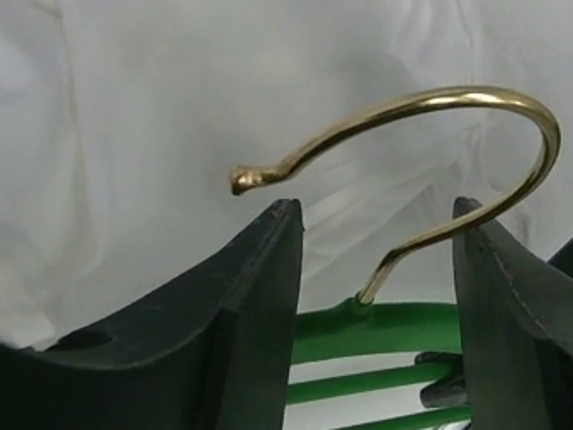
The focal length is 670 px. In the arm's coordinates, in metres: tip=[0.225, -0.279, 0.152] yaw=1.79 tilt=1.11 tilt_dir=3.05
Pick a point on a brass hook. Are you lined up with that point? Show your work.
Brass hook: pixel (485, 215)
Going straight down, the gripper lands at: (217, 222)
Gap right in the image ≈ 0.010 m
Gap up in the image ≈ 0.000 m
Image right, in the arm's axes = (cos(yaw), sin(yaw)) = (cos(1.79), sin(1.79)) = (-0.217, 0.976)
Image up, in the arm's axes = (-sin(yaw), cos(yaw)) = (-0.976, -0.217)
Move = gap right × image right + gap up × image up = 0.010 × (-0.217, 0.976) + 0.000 × (-0.976, -0.217) = (-0.002, 0.010) m
Target = tip + move = (0.225, -0.279) + (-0.002, 0.010) = (0.223, -0.269) m
Distance to move = √((-0.002)² + 0.010²) = 0.010 m
Lined up (within 0.02 m)? 0.010 < 0.02, so yes
